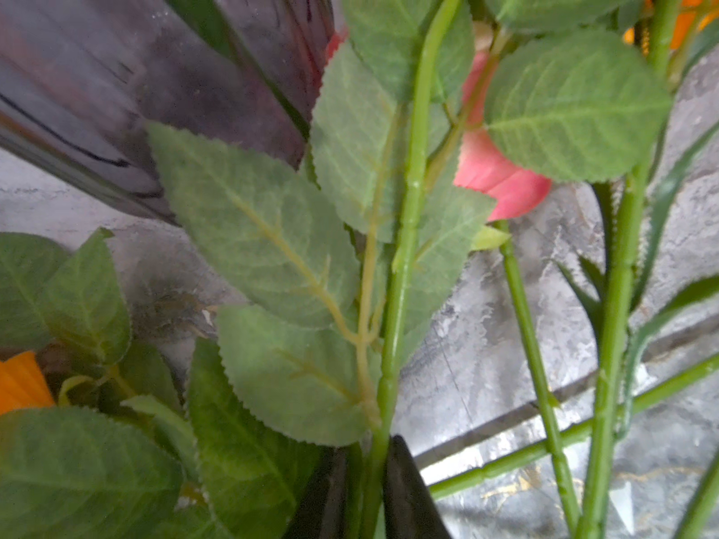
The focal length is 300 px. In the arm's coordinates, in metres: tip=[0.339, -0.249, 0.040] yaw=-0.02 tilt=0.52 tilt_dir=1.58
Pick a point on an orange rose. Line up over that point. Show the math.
Orange rose: pixel (17, 382)
Spot straight below the gripper: (364, 446)
Error right in the image ≈ -0.115 m
Error up in the image ≈ 0.018 m
Image right, in the arm's axes = (cos(yaw), sin(yaw)) = (cos(-0.02), sin(-0.02)) = (1.000, -0.020)
Image up, in the arm's axes = (-sin(yaw), cos(yaw)) = (0.020, 1.000)
Move = error right * image right + error up * image up = -0.115 * (1.000, -0.020) + 0.018 * (0.020, 1.000) = (-0.115, 0.020) m
New position = tip + move = (0.339, -0.249) + (-0.115, 0.020) = (0.224, -0.229) m
Distance to move = sqrt((-0.115)^2 + 0.020^2) = 0.117 m
Lined up already (within 0.02 m)? 0.117 >= 0.02, so no
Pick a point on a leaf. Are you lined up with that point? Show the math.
Leaf: pixel (577, 99)
Spot straight below the gripper: (364, 446)
Error right in the image ≈ 0.050 m
Error up in the image ≈ 0.088 m
Image right, in the arm's axes = (cos(yaw), sin(yaw)) = (cos(-0.02), sin(-0.02)) = (1.000, -0.020)
Image up, in the arm's axes = (-sin(yaw), cos(yaw)) = (0.020, 1.000)
Move = error right * image right + error up * image up = 0.050 * (1.000, -0.020) + 0.088 * (0.020, 1.000) = (0.052, 0.087) m
New position = tip + move = (0.339, -0.249) + (0.052, 0.087) = (0.391, -0.162) m
Distance to move = sqrt(0.052^2 + 0.087^2) = 0.101 m
Lined up (within 0.02 m)? 0.101 >= 0.02, so no
